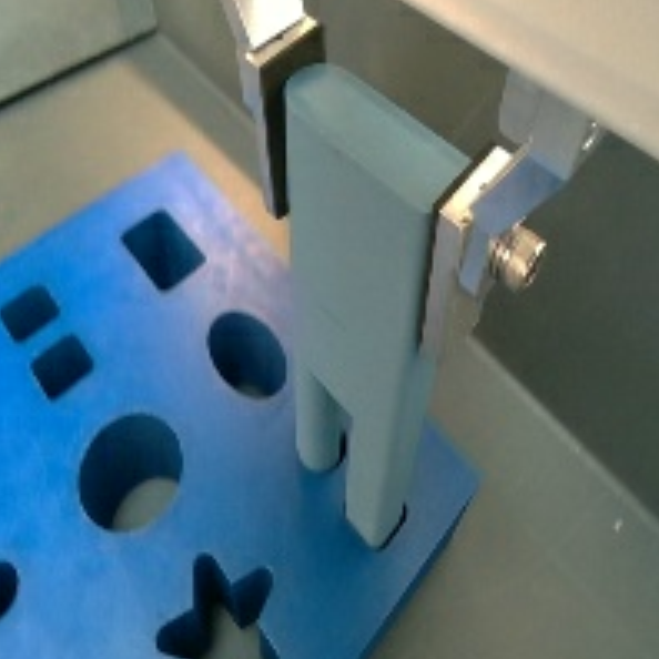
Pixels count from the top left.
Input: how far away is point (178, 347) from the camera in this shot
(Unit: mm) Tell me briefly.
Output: About 250 millimetres.
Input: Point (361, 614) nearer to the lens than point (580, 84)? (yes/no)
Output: No.
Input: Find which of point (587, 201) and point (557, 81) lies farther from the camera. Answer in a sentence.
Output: Point (587, 201) is the more distant one.
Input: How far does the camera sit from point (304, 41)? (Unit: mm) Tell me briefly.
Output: 131 millimetres from the camera.
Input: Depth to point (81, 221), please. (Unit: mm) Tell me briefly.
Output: Looks like 285 millimetres.
